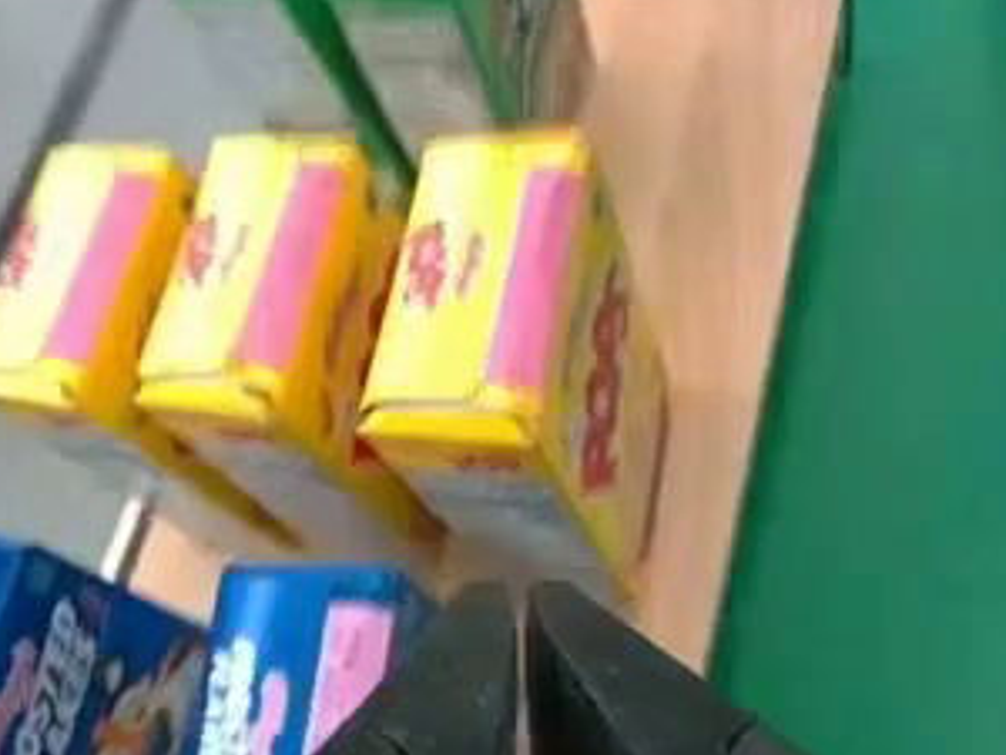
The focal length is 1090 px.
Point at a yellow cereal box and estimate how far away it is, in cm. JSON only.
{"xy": [518, 394], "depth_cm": 21.9}
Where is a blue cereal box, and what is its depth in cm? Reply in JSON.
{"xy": [1, 723], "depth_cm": 24.6}
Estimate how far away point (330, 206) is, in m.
0.259
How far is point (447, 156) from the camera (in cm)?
24.9
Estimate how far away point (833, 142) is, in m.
0.408
